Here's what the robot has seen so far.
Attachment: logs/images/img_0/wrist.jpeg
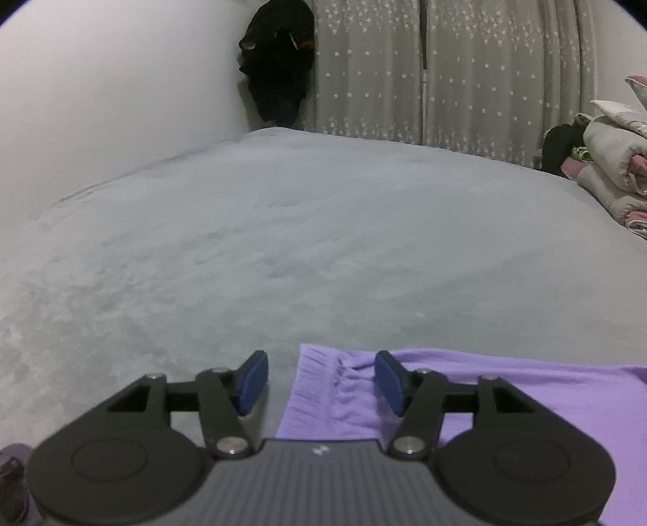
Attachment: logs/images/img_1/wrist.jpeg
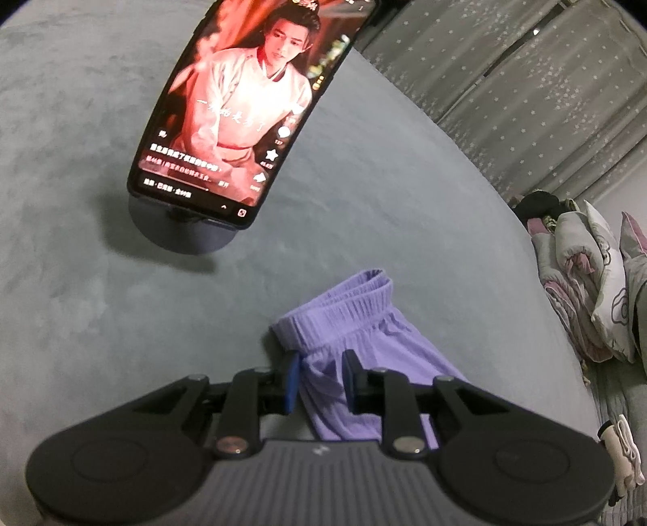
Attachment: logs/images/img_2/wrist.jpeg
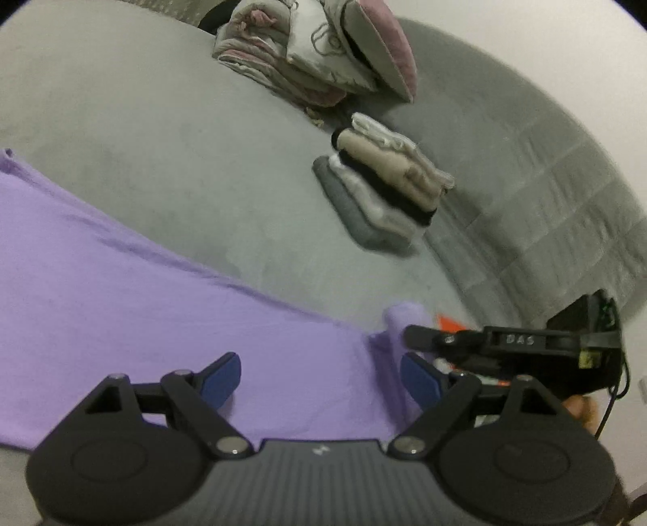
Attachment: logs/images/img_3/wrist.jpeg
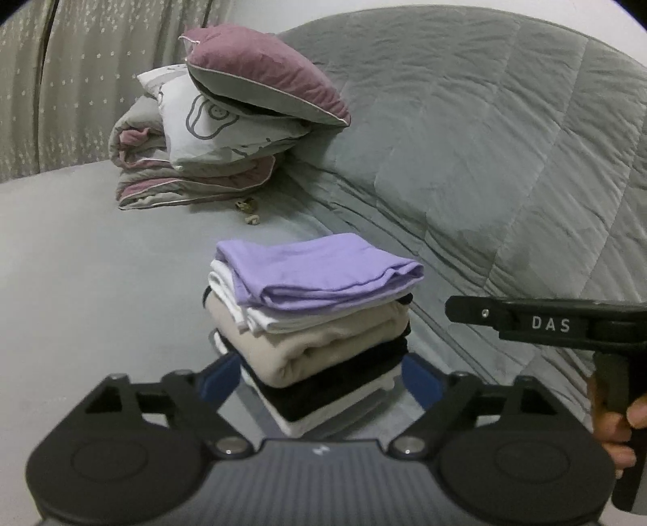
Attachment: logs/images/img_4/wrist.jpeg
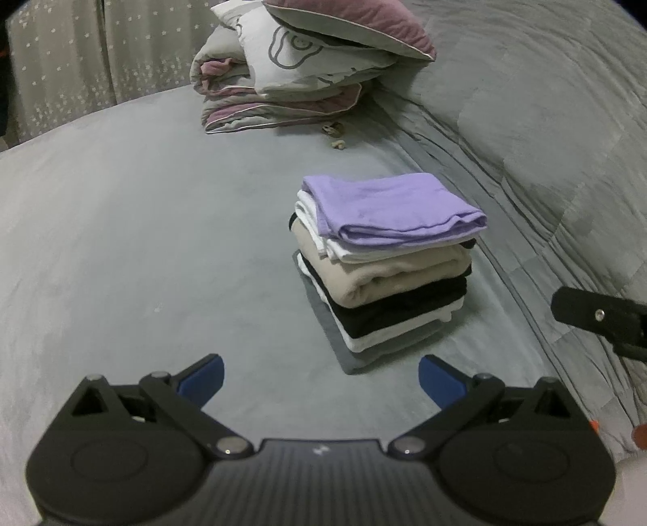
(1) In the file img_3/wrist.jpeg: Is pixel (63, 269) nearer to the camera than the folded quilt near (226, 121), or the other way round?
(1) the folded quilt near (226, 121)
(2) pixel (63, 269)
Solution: (2)
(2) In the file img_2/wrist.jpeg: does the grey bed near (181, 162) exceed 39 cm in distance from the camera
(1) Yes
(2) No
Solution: (2)
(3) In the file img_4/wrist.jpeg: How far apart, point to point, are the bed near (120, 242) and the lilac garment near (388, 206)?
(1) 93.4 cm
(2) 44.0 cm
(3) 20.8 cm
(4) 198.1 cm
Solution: (2)
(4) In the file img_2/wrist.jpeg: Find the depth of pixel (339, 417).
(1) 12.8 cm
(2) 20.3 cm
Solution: (2)
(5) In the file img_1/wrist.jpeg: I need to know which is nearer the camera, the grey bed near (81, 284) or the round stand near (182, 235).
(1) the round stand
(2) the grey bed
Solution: (2)
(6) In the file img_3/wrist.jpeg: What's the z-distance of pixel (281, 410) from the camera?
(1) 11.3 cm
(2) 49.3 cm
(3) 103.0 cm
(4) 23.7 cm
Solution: (4)
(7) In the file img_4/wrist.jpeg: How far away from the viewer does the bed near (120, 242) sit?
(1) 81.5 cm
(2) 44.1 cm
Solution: (2)
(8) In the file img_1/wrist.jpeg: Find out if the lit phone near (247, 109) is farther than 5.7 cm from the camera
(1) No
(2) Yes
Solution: (2)
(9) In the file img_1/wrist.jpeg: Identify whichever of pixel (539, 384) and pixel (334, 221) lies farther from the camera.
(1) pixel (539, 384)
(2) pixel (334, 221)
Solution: (1)
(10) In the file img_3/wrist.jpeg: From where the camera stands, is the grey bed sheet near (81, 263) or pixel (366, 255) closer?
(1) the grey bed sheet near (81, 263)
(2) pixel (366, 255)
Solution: (2)
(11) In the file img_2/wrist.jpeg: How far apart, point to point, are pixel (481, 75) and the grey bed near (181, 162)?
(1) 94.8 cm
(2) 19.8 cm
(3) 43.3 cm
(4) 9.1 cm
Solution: (1)
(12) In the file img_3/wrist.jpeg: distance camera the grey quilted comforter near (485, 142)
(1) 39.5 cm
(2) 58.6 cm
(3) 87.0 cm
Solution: (1)
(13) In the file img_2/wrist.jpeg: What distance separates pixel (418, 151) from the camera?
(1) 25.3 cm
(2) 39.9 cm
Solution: (2)
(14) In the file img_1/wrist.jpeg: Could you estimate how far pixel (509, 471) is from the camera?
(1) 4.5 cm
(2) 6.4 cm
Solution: (1)
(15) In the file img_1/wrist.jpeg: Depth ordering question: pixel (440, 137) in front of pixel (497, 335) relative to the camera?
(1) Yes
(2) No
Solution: (2)
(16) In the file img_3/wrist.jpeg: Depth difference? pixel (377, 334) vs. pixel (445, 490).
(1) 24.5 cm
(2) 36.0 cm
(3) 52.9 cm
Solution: (1)
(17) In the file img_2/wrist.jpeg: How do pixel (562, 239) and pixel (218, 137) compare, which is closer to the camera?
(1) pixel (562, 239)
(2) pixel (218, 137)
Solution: (2)
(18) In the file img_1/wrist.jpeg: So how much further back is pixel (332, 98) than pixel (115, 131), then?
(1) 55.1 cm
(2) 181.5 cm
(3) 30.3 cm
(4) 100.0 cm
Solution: (3)
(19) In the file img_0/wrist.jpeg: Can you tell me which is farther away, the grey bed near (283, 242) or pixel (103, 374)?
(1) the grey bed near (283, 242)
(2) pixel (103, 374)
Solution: (1)
